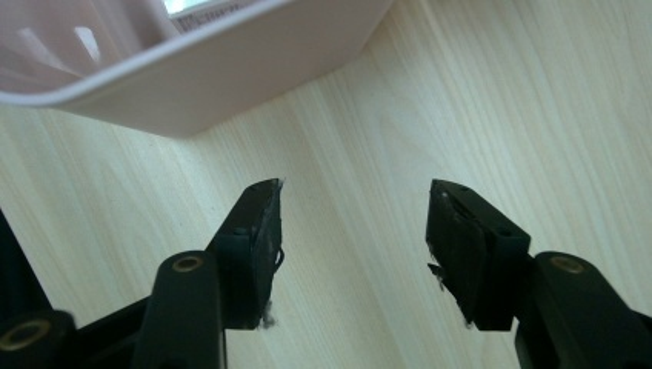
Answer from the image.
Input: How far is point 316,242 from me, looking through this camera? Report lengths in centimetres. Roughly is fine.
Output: 22
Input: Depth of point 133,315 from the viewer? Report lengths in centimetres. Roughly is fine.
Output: 6
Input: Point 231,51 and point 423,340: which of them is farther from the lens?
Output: point 423,340
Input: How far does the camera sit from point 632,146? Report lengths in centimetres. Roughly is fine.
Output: 25
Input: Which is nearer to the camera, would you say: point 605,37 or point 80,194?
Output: point 80,194
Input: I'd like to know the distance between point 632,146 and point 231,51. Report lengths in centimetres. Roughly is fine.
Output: 29
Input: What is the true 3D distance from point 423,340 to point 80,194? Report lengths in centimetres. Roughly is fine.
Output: 25
